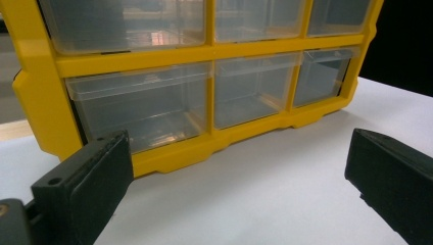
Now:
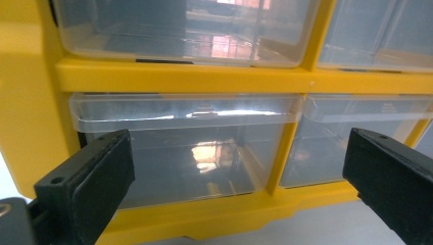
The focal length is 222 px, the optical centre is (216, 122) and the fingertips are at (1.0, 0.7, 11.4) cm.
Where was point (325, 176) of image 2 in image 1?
[245, 117]
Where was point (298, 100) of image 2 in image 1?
[209, 64]
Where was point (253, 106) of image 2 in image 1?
[182, 72]
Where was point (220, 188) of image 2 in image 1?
[174, 135]
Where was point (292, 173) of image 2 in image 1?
[221, 117]
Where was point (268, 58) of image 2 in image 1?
[188, 42]
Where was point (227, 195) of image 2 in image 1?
[180, 139]
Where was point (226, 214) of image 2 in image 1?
[182, 150]
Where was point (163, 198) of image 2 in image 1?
[137, 148]
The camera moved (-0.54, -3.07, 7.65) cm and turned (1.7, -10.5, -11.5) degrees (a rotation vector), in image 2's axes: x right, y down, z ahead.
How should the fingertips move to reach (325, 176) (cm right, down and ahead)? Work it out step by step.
In image 1: (245, 117)
Lens distortion: small
Without the rotation = (245, 117) rotated by (-1.7, 10.5, 11.5) degrees = (287, 134)
Parallax in y = 134 - 176 = -42 px
Pixels from centre = 134 - 122 = 12 px
Depth = (focal length · move down - pixels from centre · move ahead) / parallax = (222 · (-3.07) - 12 · 7.65) / (-42) = (-681.54 - 91.8) / (-42) = -773.34 / (-42) = 18.4 cm
Right of the camera = (x - centre x) · depth / focal length = (325 - 216) · 18.4 / 222 = 9.0 cm
Down from the camera = (y - centre y) · depth / focal length = (176 - 122) · 18.4 / 222 = 4.5 cm
Offset = (right, down, depth) - fingertips = (9.0, 4.5, 18.4) - (1.0, 0.7, 11.4) = (8.0, 3.8, 7.0) cm
Would closing now pinch that exact spot? no
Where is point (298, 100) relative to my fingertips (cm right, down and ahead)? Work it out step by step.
In image 1: (209, 64)
Lens distortion: small
Without the rotation = (209, 64) rotated by (-1.7, 10.5, 11.5) degrees = (261, 74)
Parallax in x = 261 - 298 = -37 px
Pixels from centre = 261 - 216 = 45 px
Depth = (focal length · move right - pixels from centre · move ahead) / parallax = (222 · (-0.54) - 45 · 7.65) / (-37) = (-119.88 - 344.25) / (-37) = -464.13 / (-37) = 12.5 cm
Right of the camera = (x - centre x) · depth / focal length = (298 - 216) · 12.5 / 222 = 4.6 cm
Down from the camera = (y - centre y) · depth / focal length = (100 - 122) · 12.5 / 222 = -1.2 cm
Offset = (right, down, depth) - fingertips = (4.6, -1.2, 12.5) - (1.0, 0.7, 11.4) = (3.6, -1.9, 1.1) cm
Would closing now pinch that exact spot? no
